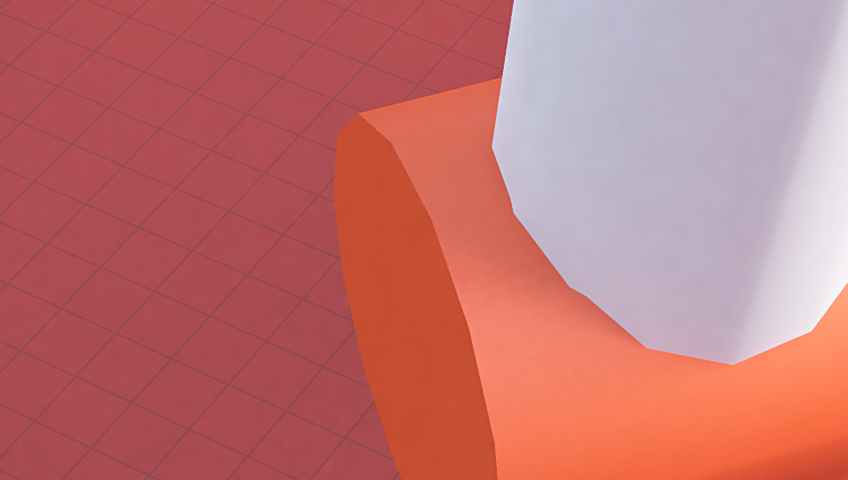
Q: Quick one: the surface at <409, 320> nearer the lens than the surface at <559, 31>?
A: No
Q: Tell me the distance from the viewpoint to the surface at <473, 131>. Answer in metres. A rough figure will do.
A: Around 0.49 m
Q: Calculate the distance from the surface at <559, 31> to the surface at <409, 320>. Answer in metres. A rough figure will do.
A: Around 0.09 m
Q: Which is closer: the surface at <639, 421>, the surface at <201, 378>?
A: The surface at <639, 421>
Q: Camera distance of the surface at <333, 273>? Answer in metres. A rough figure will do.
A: Around 0.80 m
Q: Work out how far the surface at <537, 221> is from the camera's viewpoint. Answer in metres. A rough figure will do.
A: Around 0.47 m
